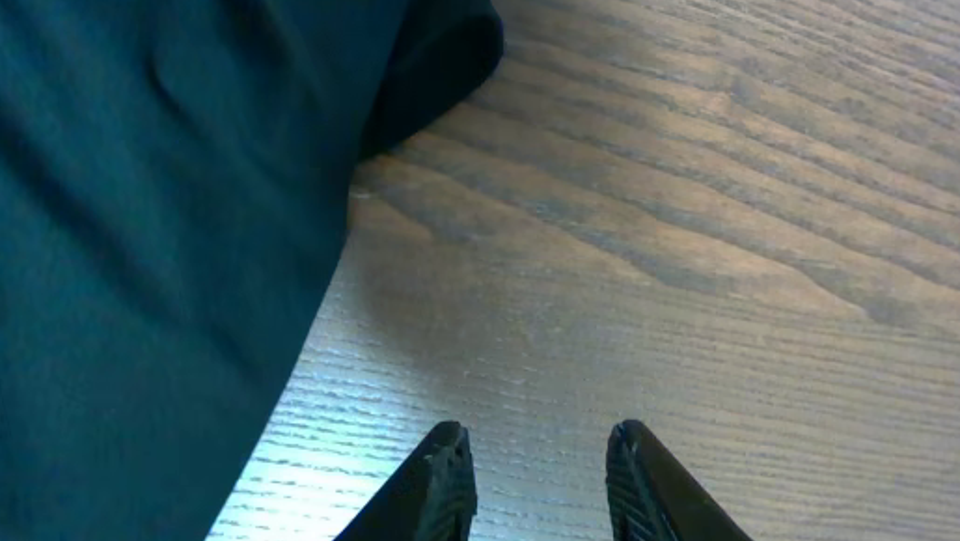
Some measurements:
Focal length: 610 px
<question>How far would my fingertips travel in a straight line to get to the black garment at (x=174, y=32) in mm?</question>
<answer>about 136 millimetres</answer>
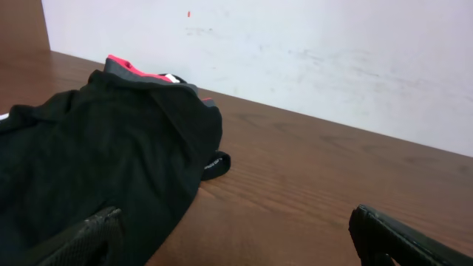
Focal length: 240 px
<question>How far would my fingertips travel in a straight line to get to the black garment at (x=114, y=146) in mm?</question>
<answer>about 261 millimetres</answer>
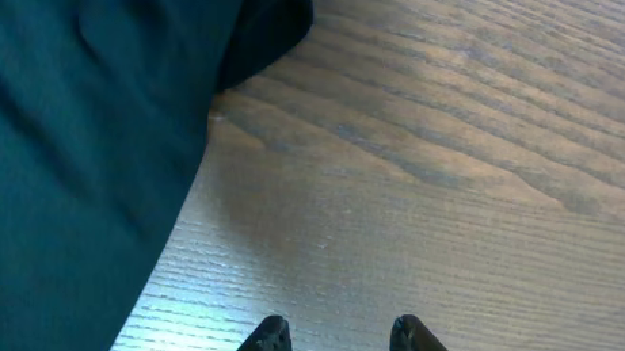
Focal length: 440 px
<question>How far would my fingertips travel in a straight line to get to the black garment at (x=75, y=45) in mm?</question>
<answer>about 146 millimetres</answer>
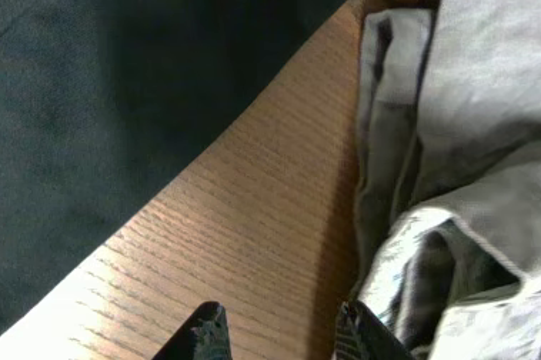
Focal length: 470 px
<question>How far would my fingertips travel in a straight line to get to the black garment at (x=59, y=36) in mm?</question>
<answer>about 116 millimetres</answer>
